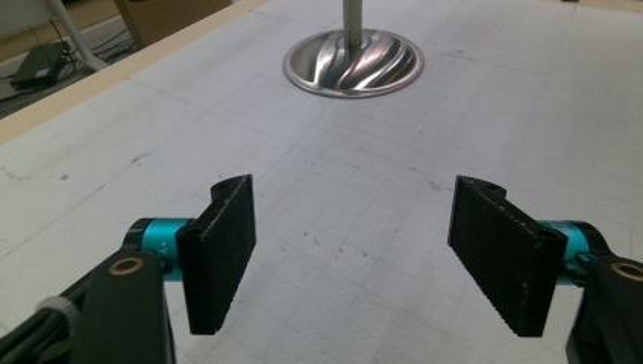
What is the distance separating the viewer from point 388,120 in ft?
0.93

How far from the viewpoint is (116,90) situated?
343mm

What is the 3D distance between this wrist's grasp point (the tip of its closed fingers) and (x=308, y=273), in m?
0.09

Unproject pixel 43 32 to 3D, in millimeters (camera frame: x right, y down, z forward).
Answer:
(-1565, -841, 1837)

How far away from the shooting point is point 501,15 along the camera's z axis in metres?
0.41

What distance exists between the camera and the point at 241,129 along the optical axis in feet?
0.94

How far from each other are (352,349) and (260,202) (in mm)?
112

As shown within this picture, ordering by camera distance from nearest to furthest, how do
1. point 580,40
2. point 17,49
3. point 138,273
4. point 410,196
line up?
1. point 138,273
2. point 410,196
3. point 580,40
4. point 17,49

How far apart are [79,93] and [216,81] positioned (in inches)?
5.93

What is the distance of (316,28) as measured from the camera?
1.367 feet

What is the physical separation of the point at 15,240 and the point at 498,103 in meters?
0.38

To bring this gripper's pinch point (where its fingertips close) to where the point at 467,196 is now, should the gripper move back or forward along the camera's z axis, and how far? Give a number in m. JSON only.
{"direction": "back", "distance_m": 0.018}

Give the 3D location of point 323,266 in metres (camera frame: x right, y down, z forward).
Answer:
(0.001, 0.049, 0.194)

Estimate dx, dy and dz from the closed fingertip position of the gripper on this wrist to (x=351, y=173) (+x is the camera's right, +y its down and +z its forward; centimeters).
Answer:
(1.2, -1.4, 12.9)

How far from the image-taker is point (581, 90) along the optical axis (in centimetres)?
29.7

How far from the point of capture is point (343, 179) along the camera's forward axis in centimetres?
23.9

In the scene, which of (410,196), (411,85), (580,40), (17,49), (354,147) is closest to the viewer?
(410,196)

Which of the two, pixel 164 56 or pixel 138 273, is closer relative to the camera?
pixel 138 273

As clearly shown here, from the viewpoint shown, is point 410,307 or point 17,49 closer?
point 410,307

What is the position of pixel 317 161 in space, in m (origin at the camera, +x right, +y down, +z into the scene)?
(-0.003, -0.016, 0.253)

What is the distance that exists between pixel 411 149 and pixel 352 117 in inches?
2.44

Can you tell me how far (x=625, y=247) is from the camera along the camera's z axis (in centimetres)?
19.0

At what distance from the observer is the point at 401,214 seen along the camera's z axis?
0.706 feet

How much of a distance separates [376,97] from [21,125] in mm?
343

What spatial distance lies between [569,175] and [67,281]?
33.6cm

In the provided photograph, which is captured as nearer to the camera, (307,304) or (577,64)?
(307,304)

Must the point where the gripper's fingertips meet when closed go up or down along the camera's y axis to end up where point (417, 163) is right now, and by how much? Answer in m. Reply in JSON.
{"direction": "up", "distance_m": 0.022}
